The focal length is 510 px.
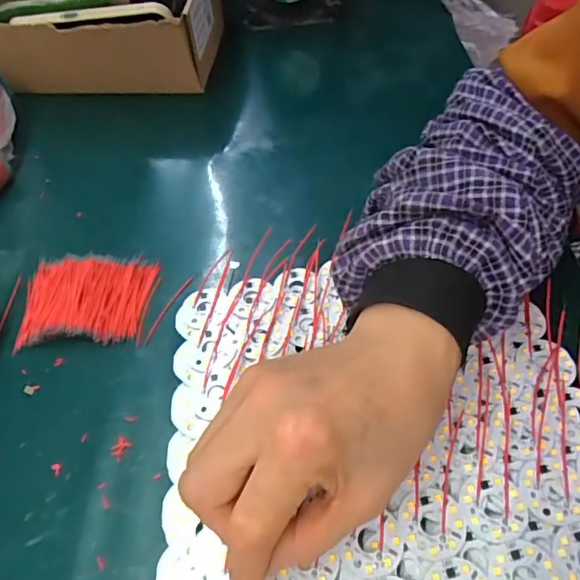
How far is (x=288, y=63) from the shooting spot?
1.956ft

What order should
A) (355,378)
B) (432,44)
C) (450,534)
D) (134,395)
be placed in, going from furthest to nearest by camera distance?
(432,44)
(134,395)
(450,534)
(355,378)

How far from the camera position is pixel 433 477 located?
260mm

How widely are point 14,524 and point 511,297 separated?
29.4cm

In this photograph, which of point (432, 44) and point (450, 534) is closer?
point (450, 534)

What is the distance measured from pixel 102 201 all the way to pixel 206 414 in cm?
24.0

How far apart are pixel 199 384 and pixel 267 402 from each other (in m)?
0.11

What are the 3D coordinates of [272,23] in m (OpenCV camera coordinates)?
(-0.020, -0.311, 0.575)

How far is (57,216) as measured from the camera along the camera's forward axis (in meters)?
0.44

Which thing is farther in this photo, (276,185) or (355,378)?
(276,185)

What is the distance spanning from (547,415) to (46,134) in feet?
1.62

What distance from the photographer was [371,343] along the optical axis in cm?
23.3

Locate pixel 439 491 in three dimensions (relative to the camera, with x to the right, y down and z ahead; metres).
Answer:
(0.074, 0.099, 0.256)

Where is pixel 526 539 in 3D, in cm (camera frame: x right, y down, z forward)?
(10.9, 11.5, 24.0)

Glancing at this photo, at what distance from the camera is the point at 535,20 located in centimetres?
110.2

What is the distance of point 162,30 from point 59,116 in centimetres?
15.1

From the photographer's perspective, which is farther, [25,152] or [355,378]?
[25,152]

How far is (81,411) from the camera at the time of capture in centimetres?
32.3

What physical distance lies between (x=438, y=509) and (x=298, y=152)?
1.073 feet

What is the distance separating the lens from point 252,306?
33.3 centimetres

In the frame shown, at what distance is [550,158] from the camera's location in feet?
0.94

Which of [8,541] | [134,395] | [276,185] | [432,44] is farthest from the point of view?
[432,44]

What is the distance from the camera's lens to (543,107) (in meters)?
0.30
